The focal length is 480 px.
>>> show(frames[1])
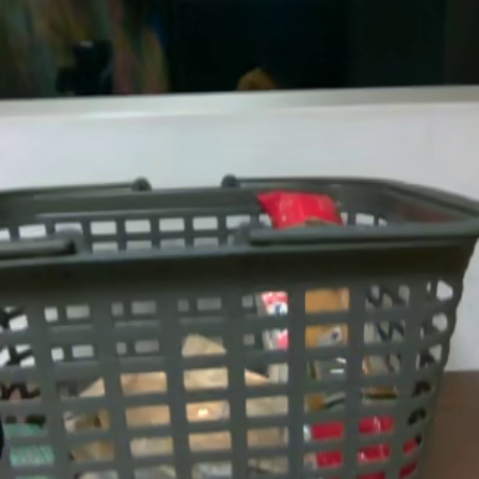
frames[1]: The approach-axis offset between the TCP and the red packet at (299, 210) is 38cm.
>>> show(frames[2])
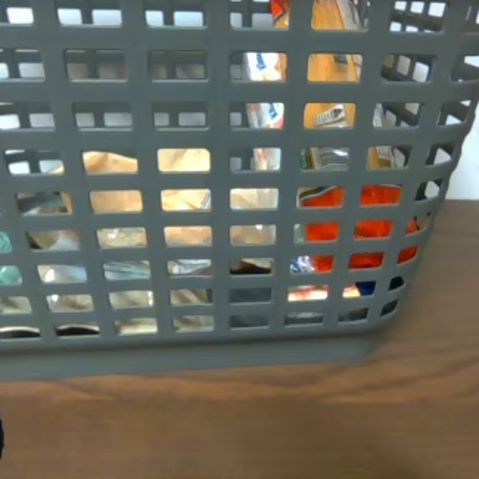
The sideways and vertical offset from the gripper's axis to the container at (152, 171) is 6cm to the left and 1cm up.
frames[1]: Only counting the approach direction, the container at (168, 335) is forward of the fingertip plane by 15cm.
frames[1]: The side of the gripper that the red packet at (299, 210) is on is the right.
